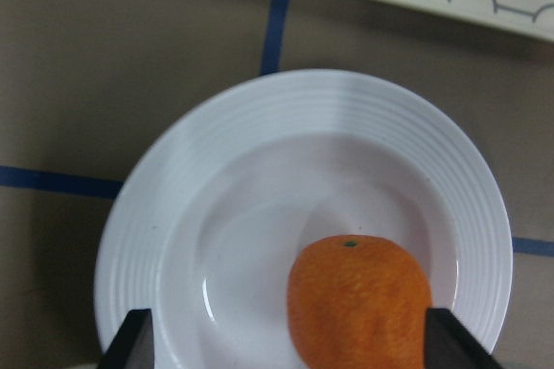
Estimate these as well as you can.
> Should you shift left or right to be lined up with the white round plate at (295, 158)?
Right.
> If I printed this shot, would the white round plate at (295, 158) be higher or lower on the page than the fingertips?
Higher.
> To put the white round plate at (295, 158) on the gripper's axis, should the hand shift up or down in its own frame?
Up.
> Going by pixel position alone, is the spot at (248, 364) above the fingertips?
No.
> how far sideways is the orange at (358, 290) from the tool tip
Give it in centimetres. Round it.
4 centimetres right.
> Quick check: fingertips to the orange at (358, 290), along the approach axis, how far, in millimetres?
Around 36 millimetres.
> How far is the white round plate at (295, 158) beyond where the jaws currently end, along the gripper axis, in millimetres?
Around 75 millimetres.
